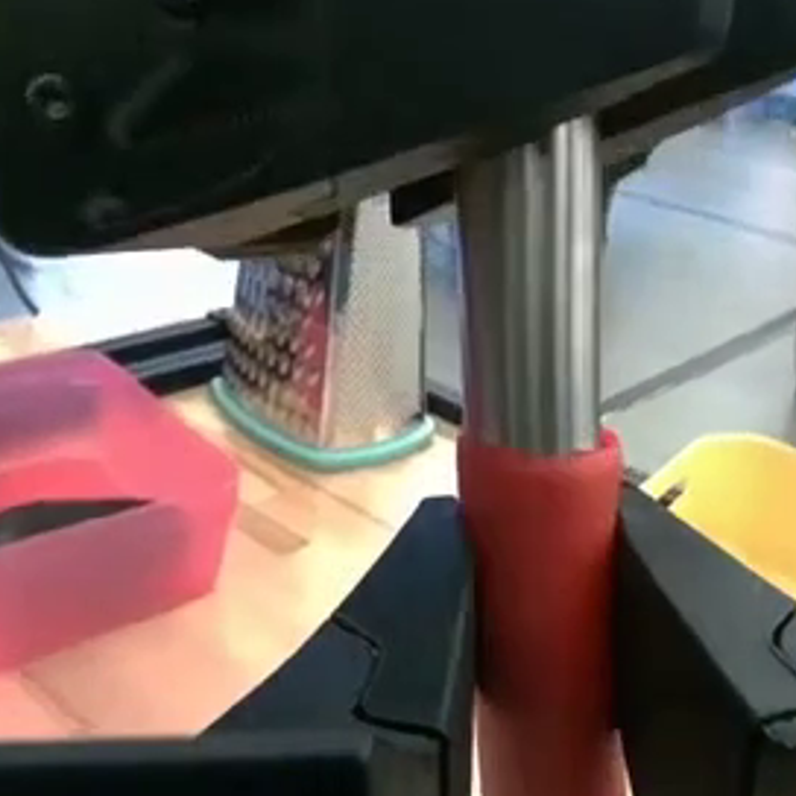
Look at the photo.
Tell me how long the metal shaft @ (528, 188) is, end to end. Use m. A rough figure will do. Tell me briefly. Answer: 0.03 m.
The metal shaft @ (528, 188) is how far from the camera (m)? A rough figure will do. Tell me briefly. Answer: Depth: 0.09 m.
